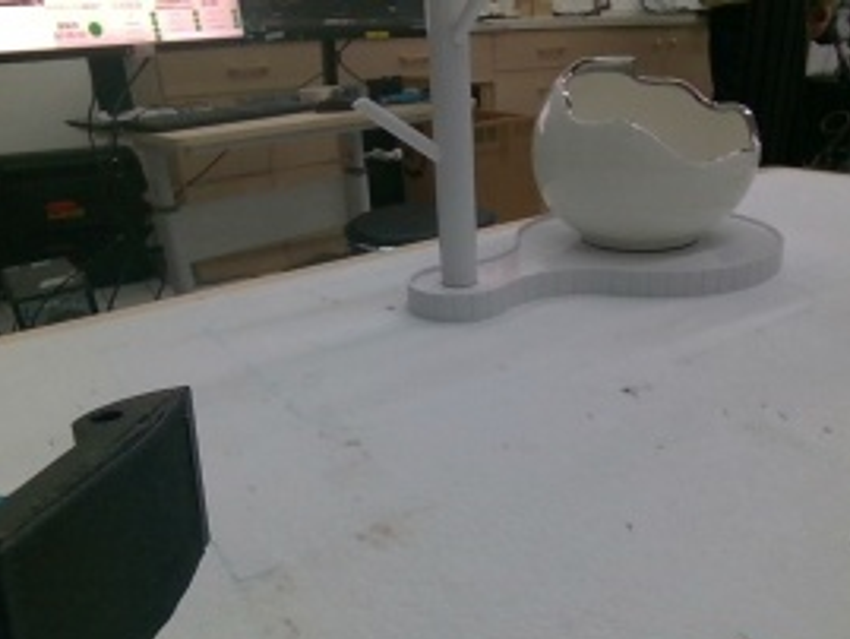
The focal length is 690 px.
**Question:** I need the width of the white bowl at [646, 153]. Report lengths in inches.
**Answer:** 5.0 inches.

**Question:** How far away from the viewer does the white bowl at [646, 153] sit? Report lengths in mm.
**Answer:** 369 millimetres.

